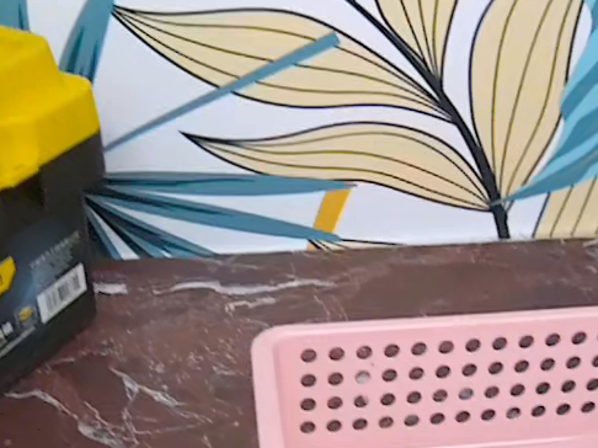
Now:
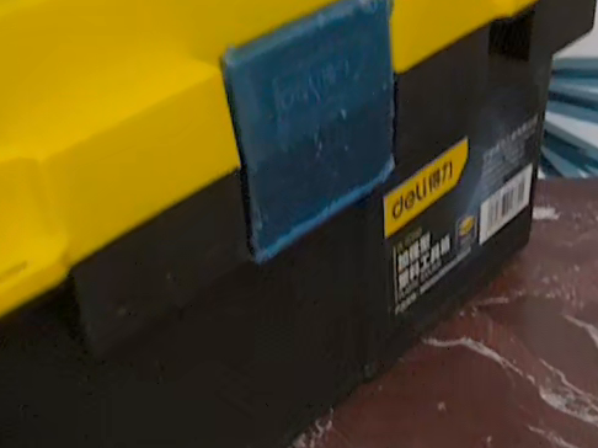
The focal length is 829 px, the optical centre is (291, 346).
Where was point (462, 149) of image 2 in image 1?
[7, 264]
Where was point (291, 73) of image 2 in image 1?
out of view
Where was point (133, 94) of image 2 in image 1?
out of view
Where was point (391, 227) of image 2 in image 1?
out of view
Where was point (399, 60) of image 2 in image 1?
out of view
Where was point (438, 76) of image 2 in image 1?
out of view
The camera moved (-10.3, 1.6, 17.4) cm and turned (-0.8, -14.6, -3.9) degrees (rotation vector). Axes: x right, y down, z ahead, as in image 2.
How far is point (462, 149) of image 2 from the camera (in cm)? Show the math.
Match in image 1: (7, 264)
Lens distortion: small, but non-square pixels can throw off triangulation
Estimated depth ≈ 33.1 cm
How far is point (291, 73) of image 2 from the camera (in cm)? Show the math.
Match in image 1: out of view, so can't triangulate
Estimated depth ≈ 22.3 cm
